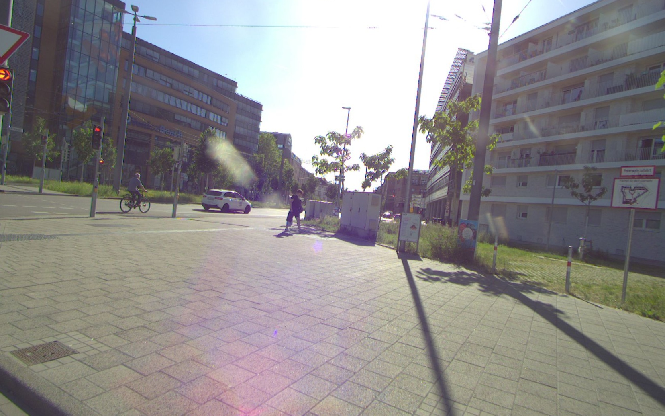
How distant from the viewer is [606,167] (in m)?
33.3

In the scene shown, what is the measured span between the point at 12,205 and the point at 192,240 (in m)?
9.67

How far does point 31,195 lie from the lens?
19833 millimetres

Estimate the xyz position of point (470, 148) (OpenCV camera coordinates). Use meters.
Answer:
(5.28, -2.22, 15.47)

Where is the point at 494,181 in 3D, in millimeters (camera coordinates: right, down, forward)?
(18320, -2825, 45458)

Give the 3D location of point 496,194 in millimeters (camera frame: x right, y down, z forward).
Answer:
(18276, -1445, 44926)

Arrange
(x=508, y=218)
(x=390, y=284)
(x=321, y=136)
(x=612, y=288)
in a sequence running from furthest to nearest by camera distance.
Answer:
1. (x=508, y=218)
2. (x=321, y=136)
3. (x=612, y=288)
4. (x=390, y=284)

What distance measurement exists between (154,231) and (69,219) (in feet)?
12.5

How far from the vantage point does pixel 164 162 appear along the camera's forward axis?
51570 millimetres

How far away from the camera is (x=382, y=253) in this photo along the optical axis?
1226 cm

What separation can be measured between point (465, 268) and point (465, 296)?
13.0ft

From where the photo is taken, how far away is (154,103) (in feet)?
246

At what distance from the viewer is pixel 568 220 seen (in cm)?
3710

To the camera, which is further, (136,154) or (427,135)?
(136,154)

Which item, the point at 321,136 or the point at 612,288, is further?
the point at 321,136

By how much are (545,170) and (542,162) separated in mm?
748

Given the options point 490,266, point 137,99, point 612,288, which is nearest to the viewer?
point 612,288

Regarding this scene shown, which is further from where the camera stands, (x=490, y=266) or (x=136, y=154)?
(x=136, y=154)

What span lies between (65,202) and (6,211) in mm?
6755

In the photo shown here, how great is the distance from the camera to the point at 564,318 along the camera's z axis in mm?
6216

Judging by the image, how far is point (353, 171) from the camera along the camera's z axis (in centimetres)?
2309

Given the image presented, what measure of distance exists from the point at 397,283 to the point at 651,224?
33.3m

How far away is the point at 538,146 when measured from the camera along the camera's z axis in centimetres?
4040
